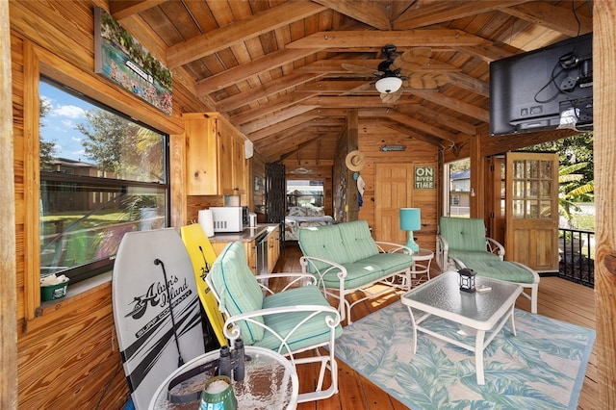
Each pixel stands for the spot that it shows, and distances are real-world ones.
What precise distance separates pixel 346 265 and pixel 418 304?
1103 millimetres

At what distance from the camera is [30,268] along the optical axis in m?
1.08

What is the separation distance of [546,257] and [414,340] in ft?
12.6

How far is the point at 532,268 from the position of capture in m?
4.45

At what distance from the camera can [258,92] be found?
360 cm

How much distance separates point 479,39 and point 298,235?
2.87m

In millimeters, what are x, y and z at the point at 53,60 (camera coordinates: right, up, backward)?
(-1165, 663, -1219)

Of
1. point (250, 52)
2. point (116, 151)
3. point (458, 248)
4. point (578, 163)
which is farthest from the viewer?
point (578, 163)

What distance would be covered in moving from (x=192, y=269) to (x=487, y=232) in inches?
200

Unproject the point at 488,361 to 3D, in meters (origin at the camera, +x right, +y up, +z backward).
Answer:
(1.41, -1.23, -2.09)

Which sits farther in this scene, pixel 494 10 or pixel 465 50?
pixel 465 50

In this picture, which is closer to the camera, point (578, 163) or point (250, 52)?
point (250, 52)

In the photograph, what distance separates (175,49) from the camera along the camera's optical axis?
2225 mm

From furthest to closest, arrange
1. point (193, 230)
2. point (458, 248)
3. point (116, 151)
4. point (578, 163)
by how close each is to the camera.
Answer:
point (578, 163), point (458, 248), point (193, 230), point (116, 151)

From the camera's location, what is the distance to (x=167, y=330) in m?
1.66

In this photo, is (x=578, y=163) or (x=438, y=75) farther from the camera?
(x=578, y=163)

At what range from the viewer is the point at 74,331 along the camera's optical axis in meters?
1.30

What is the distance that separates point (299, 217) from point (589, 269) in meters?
6.04

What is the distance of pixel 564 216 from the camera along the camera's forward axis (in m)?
7.54

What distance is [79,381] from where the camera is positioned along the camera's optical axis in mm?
1335

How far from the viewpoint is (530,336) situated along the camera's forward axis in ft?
8.02

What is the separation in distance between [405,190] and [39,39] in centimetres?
607

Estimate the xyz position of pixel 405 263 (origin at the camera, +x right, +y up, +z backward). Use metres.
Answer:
(1.20, -0.72, -3.28)
